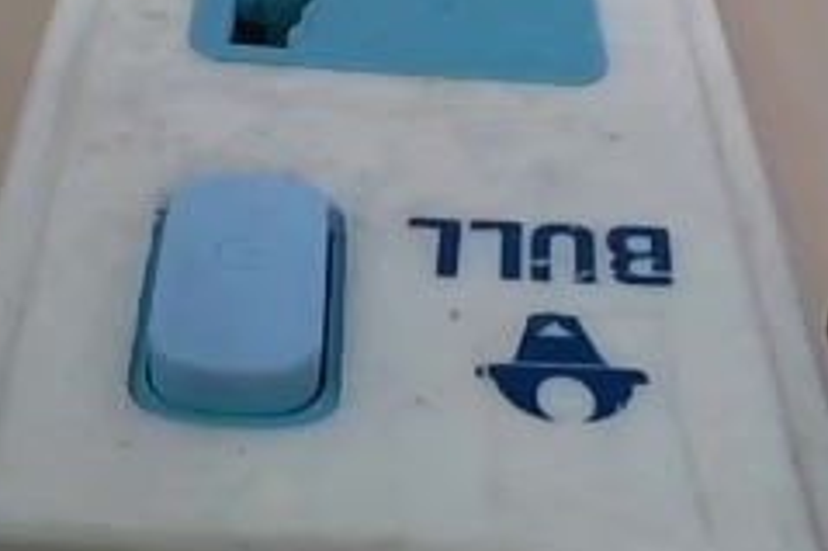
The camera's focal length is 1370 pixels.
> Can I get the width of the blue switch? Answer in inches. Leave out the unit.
0.4
